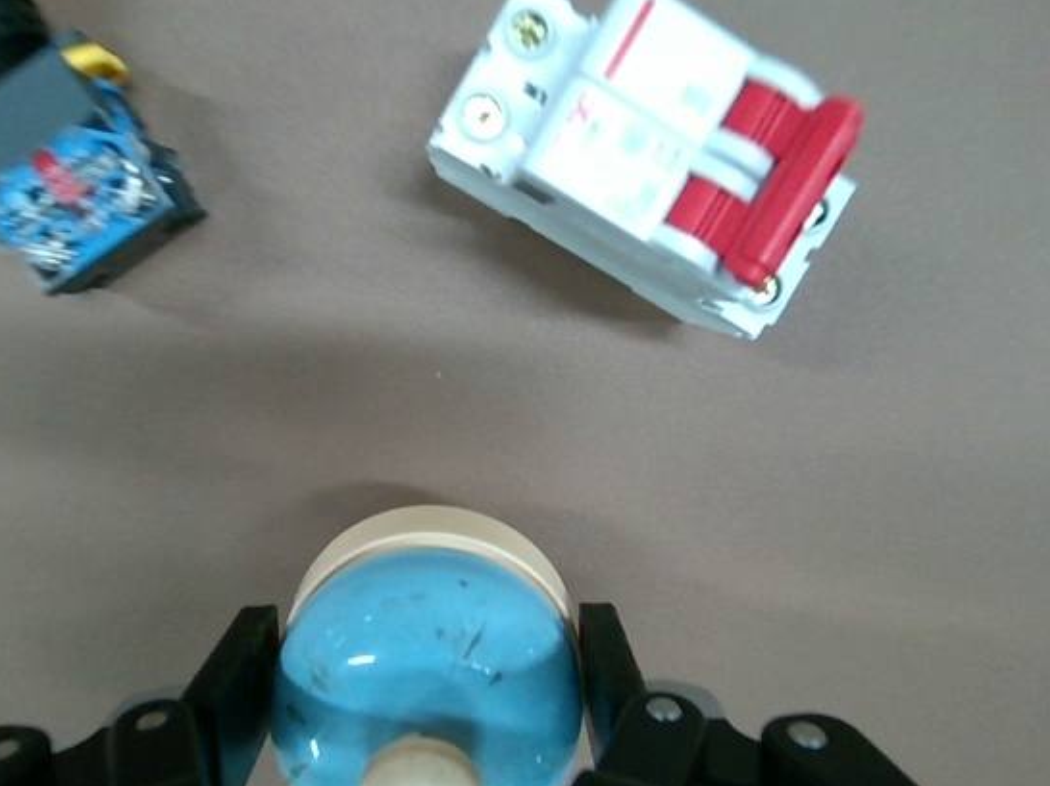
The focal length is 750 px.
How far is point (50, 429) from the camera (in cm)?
18.1
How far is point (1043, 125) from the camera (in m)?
0.189
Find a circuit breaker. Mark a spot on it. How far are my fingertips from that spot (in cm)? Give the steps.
Where the fingertips would meet: at (426, 636), depth ≈ 16.4 cm
Circuit breaker: at (652, 143), depth ≈ 11.9 cm
Ahead = object depth - fingertip depth = 11.9 - 16.4 = -4.5 cm
Right of the fingertips ≈ 3.9 cm
Down from the fingertips ≈ -9.5 cm
Straight-line distance = √(ahead² + right² + down²) = √((-4.5)² + 3.9² + (-9.5)²) = 11.2 cm
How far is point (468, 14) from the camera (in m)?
0.176
